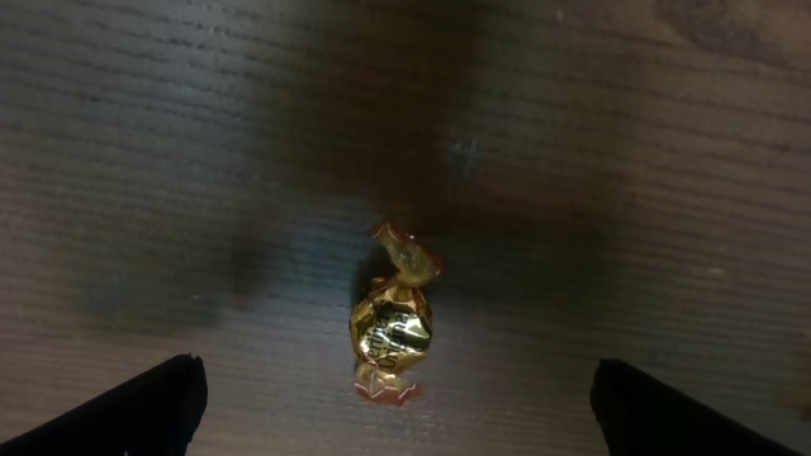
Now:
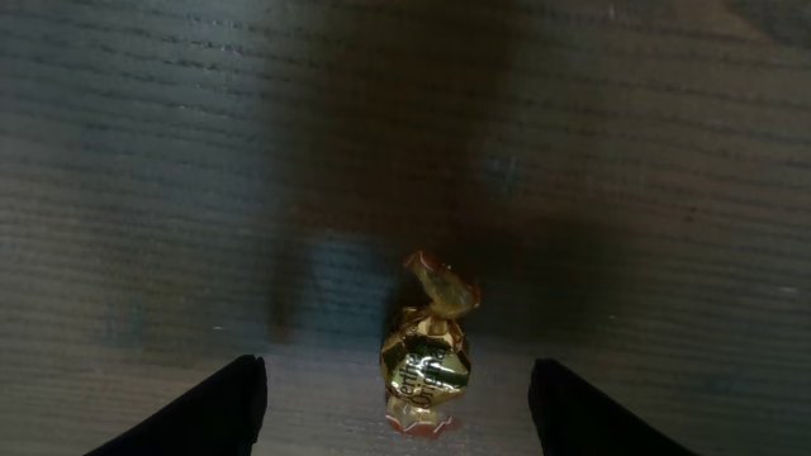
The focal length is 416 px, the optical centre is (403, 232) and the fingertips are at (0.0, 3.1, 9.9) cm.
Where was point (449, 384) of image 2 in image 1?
[412, 347]
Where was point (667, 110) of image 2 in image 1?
[609, 104]
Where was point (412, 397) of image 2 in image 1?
[378, 360]
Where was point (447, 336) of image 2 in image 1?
[411, 302]
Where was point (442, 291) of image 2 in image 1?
[408, 262]
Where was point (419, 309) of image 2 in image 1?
[387, 279]
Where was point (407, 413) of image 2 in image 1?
[374, 380]
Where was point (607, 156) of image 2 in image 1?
[557, 144]
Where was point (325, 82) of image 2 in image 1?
[305, 66]
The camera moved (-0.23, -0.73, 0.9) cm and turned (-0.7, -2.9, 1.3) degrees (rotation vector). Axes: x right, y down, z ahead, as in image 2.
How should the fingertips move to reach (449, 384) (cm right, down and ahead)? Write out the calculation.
In image 1: (412, 347)
Lens distortion: small
Corrected for the turn = (412, 347) rotated by (0.7, 2.9, -1.3) degrees = (436, 341)
Parallax in y = 341 - 384 = -43 px
Pixels from centre = 341 - 232 = 109 px
Depth = (focal length × move down - pixels from centre × move ahead) / parallax = (416 × (-0.73) - 109 × 0.9) / (-43) = (-303.68 - 98.1) / (-43) = -401.78 / (-43) = 9.3 cm
Right of the camera = (x - centre x) × depth / focal length = (449 - 403) × 9.3 / 416 = 1.0 cm
Down from the camera = (y - centre y) × depth / focal length = (384 - 232) × 9.3 / 416 = 3.4 cm
Offset = (right, down, depth) - fingertips = (1.0, 3.4, 9.3) - (0.0, 3.1, 9.9) = (1.0, 0.3, -0.6) cm
Between the fingers? yes
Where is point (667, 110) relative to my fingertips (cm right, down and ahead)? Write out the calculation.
In image 1: (609, 104)
Lens distortion: small
Corrected for the turn = (609, 104) rotated by (0.7, 2.9, -1.3) degrees = (634, 90)
Parallax in x = 634 - 667 = -33 px
Pixels from centre = 634 - 403 = 231 px
Depth = (focal length × move right - pixels from centre × move ahead) / parallax = (416 × (-0.23) - 231 × 0.9) / (-33) = (-95.68 - 207.9) / (-33) = -303.58 / (-33) = 9.2 cm
Right of the camera = (x - centre x) × depth / focal length = (667 - 403) × 9.2 / 416 = 5.8 cm
Down from the camera = (y - centre y) × depth / focal length = (110 - 232) × 9.2 / 416 = -2.7 cm
Offset = (right, down, depth) - fingertips = (5.8, -2.7, 9.2) - (0.0, 3.1, 9.9) = (5.8, -5.8, -0.7) cm
Between the fingers? no
